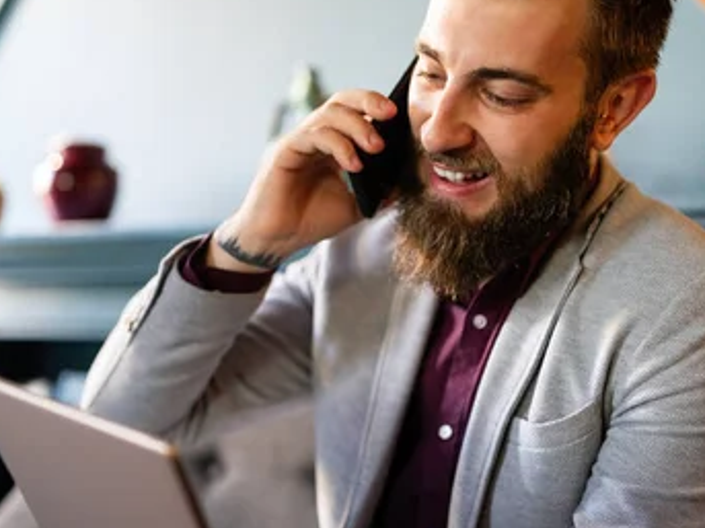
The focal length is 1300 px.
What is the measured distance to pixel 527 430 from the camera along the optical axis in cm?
133

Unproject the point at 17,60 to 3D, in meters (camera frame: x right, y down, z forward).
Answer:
(-0.77, -0.47, 2.96)

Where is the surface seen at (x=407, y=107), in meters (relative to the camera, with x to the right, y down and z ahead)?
(0.06, -0.17, 1.44)

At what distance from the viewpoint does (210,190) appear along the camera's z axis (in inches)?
103

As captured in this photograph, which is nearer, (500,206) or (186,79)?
(500,206)

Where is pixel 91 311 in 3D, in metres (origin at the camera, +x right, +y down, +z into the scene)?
(-0.52, 0.09, 2.58)

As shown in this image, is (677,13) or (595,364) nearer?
(595,364)

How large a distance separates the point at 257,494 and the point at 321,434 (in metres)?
0.52

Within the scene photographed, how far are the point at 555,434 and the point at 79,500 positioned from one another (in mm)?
513

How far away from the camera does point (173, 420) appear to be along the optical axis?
1.57 meters

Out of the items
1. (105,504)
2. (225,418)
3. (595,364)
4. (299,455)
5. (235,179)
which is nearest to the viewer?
(105,504)

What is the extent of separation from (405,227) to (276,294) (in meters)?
0.27

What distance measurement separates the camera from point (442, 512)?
1.42 m

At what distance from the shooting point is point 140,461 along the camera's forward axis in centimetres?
86

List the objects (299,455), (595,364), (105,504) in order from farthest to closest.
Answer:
1. (299,455)
2. (595,364)
3. (105,504)

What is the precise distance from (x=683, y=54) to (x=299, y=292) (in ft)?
2.71

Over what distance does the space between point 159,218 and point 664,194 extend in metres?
1.07

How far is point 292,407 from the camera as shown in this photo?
2.02m

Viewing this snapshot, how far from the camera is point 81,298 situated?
2.60m

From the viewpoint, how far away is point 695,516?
4.02 feet

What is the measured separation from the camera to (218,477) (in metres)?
2.11

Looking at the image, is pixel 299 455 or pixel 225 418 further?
pixel 299 455

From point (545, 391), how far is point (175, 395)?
46cm
